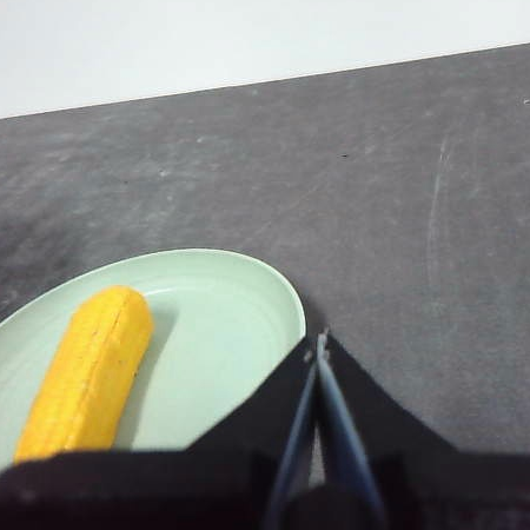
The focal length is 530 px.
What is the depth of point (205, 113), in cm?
68.8
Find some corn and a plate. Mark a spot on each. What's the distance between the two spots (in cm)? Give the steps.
Corn: pixel (77, 409), depth ~ 24.3 cm
Plate: pixel (229, 315), depth ~ 33.0 cm
Difference across the image ~ 6.3 cm
Depth difference = 33.0 - 24.3 = 8.7 cm
Straight-line distance = sqrt(difference across the image**2 + depth difference**2) = sqrt(6.3**2 + 8.7**2) = 10.7 cm
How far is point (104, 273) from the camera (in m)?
0.360
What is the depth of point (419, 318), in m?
0.308
